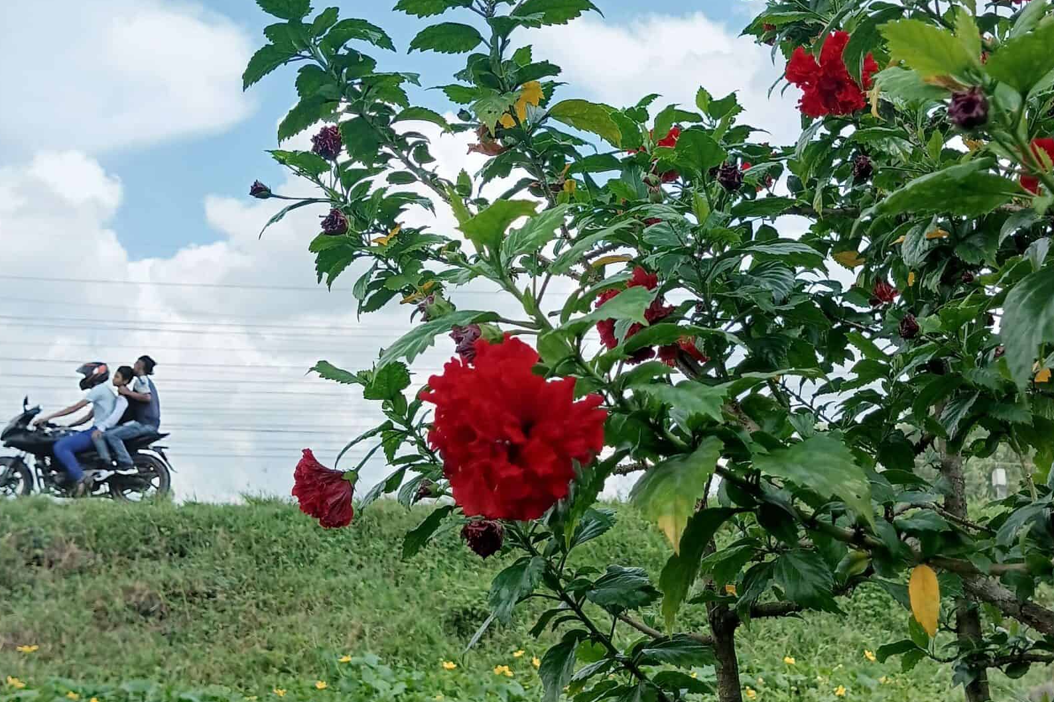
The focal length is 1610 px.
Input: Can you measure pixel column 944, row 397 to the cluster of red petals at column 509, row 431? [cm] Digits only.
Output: 43.8
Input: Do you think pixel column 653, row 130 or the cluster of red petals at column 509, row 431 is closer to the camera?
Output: cluster of red petals at column 509, row 431
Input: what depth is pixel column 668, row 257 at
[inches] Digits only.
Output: 41.0
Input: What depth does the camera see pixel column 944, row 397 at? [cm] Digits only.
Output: 118.5
